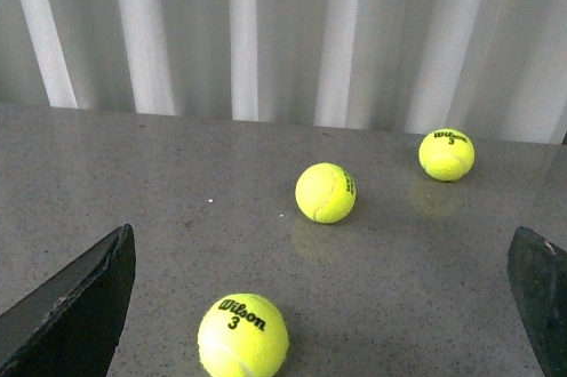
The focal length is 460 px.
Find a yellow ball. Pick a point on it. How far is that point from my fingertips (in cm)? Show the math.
Where the fingertips would meet: pixel (316, 245), depth ≈ 10.2 cm
Yellow ball: pixel (242, 334), depth ≈ 32.2 cm
Forward = object depth - fingertip depth = 32.2 - 10.2 = 22.0 cm
Right of the fingertips ≈ -3.2 cm
Down from the fingertips ≈ 10.9 cm
Straight-line distance = sqrt(forward^2 + right^2 + down^2) = sqrt(22.0^2 + (-3.2)^2 + 10.9^2) = 24.8 cm
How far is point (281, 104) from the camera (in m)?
0.72
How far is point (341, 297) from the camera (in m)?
0.43
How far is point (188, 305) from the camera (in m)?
0.41
